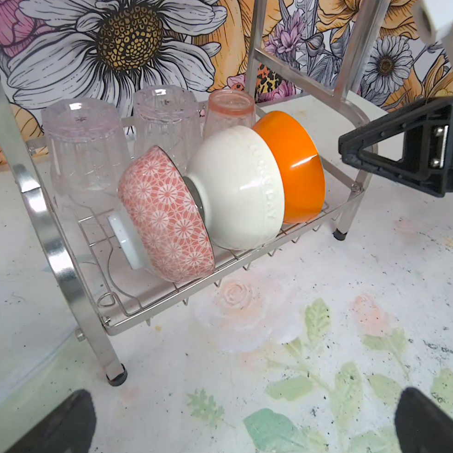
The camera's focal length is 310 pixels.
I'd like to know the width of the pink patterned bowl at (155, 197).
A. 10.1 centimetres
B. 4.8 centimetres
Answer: B. 4.8 centimetres
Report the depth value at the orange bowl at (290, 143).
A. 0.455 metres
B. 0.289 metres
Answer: B. 0.289 metres
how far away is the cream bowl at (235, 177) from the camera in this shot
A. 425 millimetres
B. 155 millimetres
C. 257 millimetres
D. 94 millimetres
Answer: C. 257 millimetres
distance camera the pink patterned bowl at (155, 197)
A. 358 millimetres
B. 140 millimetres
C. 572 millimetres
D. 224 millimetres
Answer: D. 224 millimetres
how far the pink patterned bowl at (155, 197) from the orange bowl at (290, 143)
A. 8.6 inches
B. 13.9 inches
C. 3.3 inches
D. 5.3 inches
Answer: D. 5.3 inches
